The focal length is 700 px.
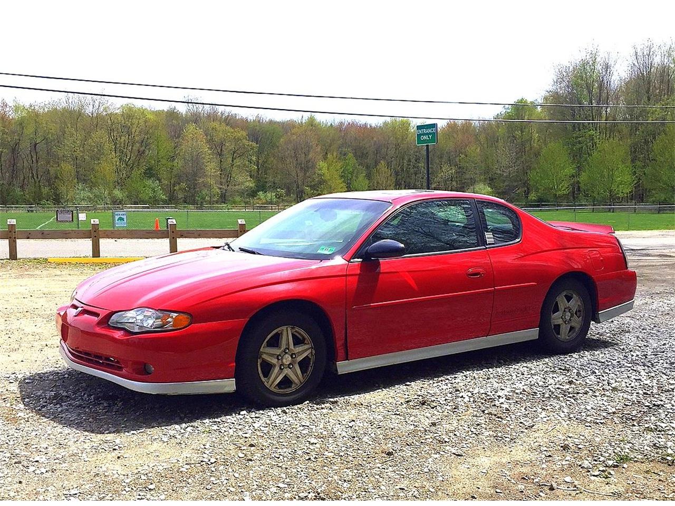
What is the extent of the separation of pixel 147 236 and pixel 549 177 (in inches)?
2185

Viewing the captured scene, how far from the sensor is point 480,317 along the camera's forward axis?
614 cm

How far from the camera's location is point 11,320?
8867 millimetres

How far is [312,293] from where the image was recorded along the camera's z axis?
5.20 m

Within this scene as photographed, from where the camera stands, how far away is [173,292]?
493cm

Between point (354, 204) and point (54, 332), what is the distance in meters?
4.03

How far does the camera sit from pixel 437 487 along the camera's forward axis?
3732mm

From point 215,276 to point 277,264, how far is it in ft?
1.66

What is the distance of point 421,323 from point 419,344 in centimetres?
18

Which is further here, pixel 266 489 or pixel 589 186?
pixel 589 186

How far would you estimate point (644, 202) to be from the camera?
69625 millimetres

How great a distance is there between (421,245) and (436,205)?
512 mm

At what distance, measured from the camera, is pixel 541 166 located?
68.5m

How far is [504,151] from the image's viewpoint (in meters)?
75.9

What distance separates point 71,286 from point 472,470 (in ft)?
32.3

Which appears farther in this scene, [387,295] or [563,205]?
[563,205]

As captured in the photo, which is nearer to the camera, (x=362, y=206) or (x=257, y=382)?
(x=257, y=382)

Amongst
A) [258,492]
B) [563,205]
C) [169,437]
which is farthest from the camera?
[563,205]

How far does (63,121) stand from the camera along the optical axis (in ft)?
257

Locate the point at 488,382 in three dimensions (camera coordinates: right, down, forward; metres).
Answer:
(1.24, 1.07, 5.75)

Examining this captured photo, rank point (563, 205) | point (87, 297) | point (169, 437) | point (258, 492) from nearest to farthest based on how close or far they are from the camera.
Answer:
point (258, 492)
point (169, 437)
point (87, 297)
point (563, 205)

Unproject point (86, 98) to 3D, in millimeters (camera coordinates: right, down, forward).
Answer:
(-28593, -17589, 79812)

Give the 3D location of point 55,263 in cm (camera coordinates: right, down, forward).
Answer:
(-661, 24, 1639)
